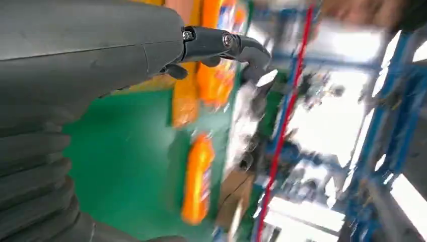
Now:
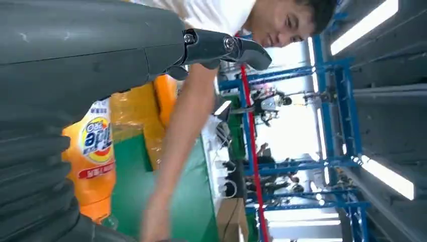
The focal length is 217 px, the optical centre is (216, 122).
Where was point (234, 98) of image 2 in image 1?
[282, 74]
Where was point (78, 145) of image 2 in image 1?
hidden
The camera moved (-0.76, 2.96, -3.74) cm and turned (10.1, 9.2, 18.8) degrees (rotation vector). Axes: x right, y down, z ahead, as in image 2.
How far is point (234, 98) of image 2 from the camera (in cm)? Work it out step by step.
Match in image 1: (282, 74)
Lens distortion: small
Corrected for the turn = (282, 74) rotated by (-10.1, -9.2, -18.8) degrees = (233, 101)
Disparity in y = 101 - 98 = 3 px, too small to triangulate
Depth: about 272.4 cm
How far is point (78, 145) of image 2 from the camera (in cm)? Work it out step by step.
Match in image 1: hidden, so can't triangulate
Depth: about 27.0 cm
